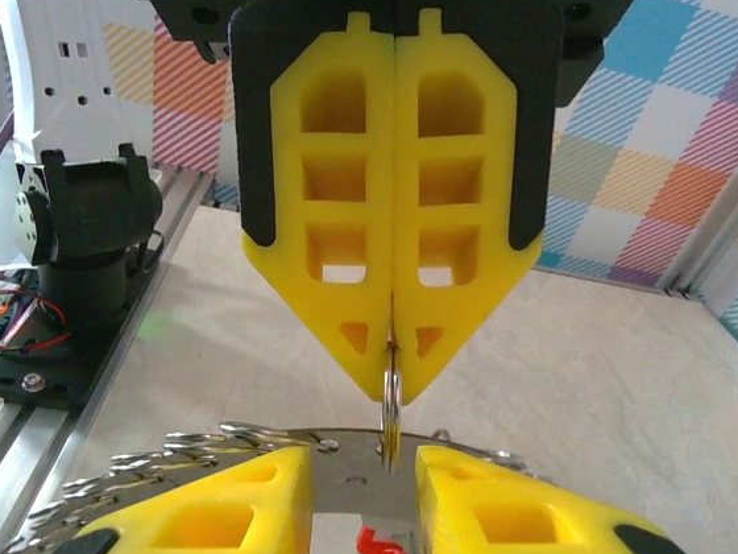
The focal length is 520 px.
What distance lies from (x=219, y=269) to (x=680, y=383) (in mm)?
508

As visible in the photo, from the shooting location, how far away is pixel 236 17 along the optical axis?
0.082m

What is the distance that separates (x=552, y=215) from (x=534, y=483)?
0.733 metres

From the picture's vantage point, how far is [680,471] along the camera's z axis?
1.489 ft

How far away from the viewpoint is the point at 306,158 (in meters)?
0.086

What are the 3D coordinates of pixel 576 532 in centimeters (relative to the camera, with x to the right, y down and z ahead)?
(2.5, 3.1, 6.3)

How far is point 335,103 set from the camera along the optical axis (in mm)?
88

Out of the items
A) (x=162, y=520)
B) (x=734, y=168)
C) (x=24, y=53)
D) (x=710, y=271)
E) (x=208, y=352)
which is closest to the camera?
(x=162, y=520)

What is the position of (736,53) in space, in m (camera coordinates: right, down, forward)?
(0.448, -0.273, 0.639)

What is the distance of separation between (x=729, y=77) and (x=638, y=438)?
0.482 meters

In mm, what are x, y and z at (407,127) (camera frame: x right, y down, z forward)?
(6, -24, 84)

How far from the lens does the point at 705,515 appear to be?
0.421 meters

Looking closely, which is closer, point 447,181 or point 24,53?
point 447,181

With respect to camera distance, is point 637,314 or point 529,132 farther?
point 637,314

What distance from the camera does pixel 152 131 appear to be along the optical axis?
65.5cm

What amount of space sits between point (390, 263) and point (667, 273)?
873 mm

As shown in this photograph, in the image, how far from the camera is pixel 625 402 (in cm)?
51.2

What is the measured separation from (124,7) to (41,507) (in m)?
0.527

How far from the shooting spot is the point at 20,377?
350mm

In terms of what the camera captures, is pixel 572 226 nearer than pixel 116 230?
No

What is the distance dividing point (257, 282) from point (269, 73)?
0.452 meters

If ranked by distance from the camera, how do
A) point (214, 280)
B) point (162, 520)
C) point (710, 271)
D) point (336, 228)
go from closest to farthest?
point (162, 520) < point (336, 228) < point (214, 280) < point (710, 271)

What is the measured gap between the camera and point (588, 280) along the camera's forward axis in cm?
72.7
